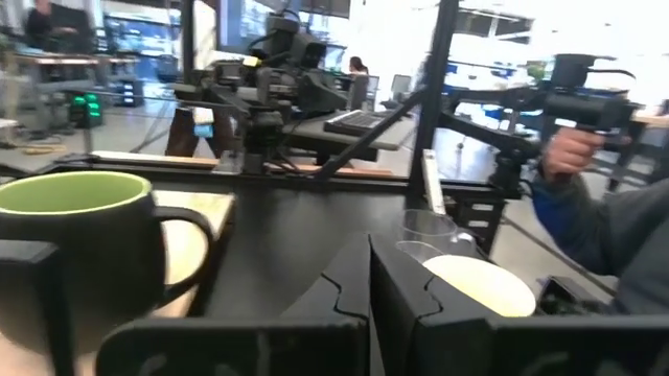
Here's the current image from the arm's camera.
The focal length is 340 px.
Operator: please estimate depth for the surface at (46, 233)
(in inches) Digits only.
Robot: 7
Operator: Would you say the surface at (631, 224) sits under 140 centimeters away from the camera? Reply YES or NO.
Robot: YES
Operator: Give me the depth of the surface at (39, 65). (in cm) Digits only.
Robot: 371
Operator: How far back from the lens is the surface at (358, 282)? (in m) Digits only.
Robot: 0.07
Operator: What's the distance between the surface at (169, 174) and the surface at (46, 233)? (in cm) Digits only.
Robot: 53
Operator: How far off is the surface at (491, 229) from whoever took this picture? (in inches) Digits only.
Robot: 34
